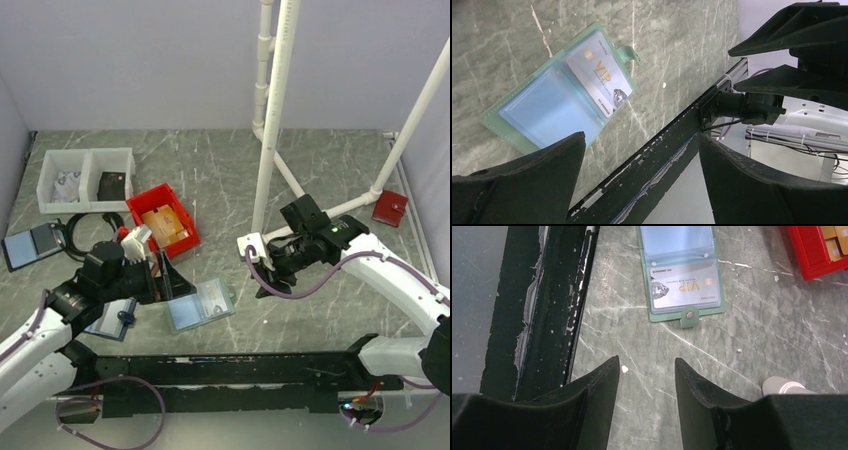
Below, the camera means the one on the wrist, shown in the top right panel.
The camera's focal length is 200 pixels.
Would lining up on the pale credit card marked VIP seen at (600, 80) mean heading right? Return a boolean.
false
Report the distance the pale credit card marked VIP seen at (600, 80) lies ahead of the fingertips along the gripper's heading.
The pale credit card marked VIP seen at (600, 80): 4.0 inches.
